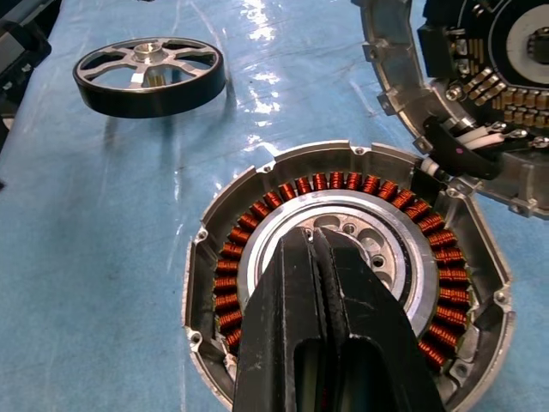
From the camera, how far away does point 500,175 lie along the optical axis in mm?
92

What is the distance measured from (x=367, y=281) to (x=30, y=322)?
156mm

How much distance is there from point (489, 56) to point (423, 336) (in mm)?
75

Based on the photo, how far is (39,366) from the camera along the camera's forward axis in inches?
5.49

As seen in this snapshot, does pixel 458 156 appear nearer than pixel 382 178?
Yes

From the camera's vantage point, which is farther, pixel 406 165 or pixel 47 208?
pixel 47 208

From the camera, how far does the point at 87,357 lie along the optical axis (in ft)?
0.449

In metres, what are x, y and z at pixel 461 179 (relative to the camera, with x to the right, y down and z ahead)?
(0.058, -0.009, 0.102)

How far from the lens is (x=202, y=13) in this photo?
0.268 meters

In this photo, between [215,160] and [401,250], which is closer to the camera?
[401,250]

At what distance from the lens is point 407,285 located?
0.333 ft

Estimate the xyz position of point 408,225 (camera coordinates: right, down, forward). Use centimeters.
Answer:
(4.4, 0.5, 10.9)

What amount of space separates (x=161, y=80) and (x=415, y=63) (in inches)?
5.91

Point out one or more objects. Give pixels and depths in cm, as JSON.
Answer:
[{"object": "spoked rotor", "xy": [148, 75], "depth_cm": 18.9}]

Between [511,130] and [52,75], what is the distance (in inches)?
12.43

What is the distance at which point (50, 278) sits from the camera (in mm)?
163

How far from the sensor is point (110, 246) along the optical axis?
16.5 cm

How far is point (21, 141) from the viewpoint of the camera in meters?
0.235
